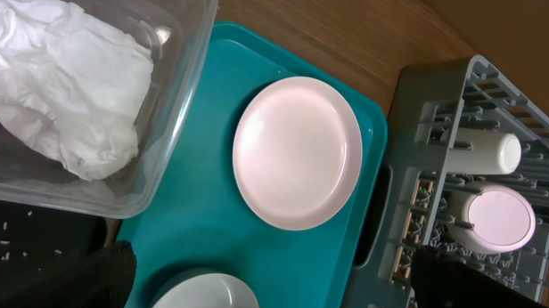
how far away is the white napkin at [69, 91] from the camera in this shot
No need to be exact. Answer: The estimated depth of the white napkin at [69, 91] from the camera is 23 cm.
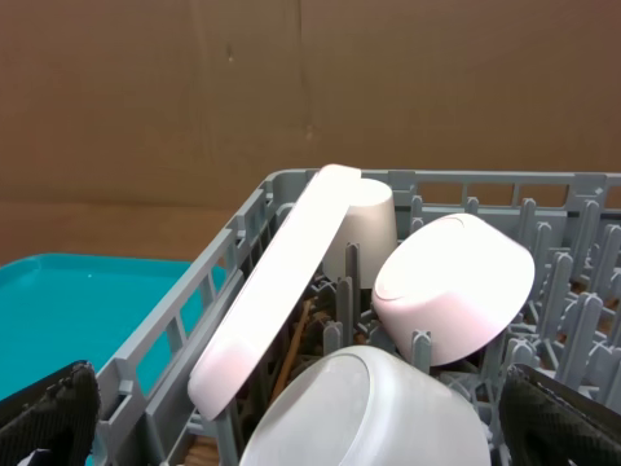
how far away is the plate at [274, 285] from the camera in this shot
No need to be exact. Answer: The estimated depth of the plate at [274, 285] from the camera is 20 cm.
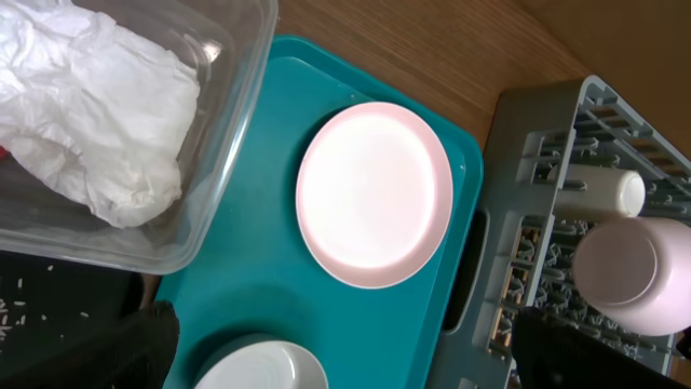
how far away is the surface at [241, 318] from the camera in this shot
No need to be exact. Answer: The estimated depth of the surface at [241, 318] from the camera is 32 cm.
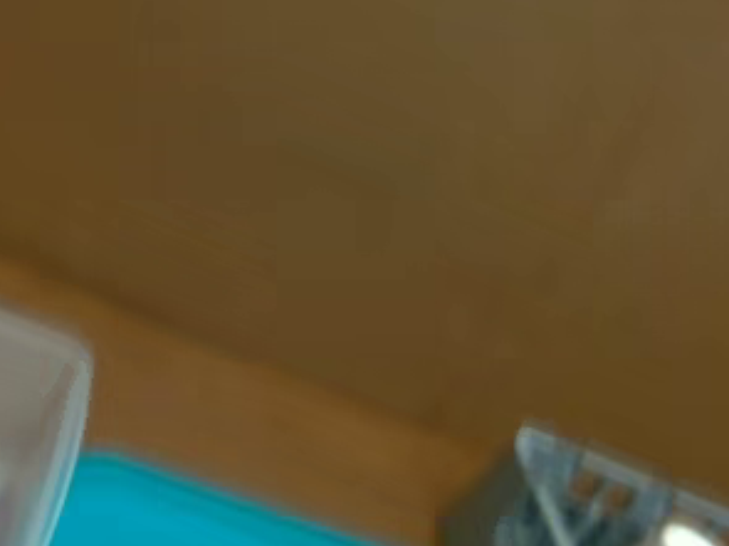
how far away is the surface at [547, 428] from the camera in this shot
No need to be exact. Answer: The estimated depth of the surface at [547, 428] from the camera is 78 cm.
